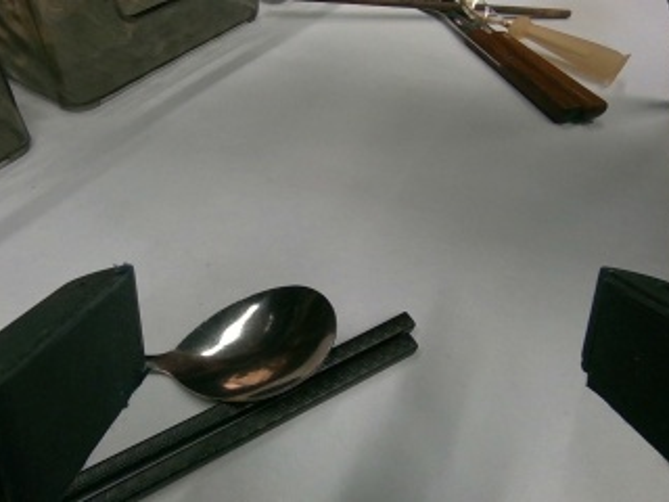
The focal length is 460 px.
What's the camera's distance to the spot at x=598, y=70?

About 0.298 m

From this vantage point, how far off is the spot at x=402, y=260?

About 0.182 m

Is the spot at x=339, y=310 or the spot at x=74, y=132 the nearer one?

The spot at x=339, y=310

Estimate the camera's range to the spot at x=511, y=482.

About 0.133 m

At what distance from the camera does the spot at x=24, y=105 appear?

About 0.205 m

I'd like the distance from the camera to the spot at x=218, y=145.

About 0.209 m

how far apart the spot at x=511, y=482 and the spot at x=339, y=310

About 0.074 m

